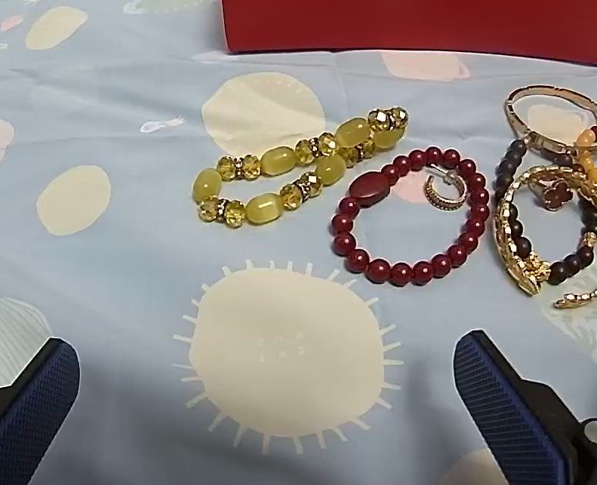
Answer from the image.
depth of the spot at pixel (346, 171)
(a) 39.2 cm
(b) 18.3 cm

b

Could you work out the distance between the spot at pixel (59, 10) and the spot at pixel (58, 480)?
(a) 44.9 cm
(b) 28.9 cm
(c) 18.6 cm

b

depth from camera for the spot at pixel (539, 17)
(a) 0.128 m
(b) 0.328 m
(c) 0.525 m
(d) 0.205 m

d

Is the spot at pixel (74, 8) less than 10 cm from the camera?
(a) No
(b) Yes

a

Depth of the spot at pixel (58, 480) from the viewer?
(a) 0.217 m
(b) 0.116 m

b

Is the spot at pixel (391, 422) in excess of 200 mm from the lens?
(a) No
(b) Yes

a

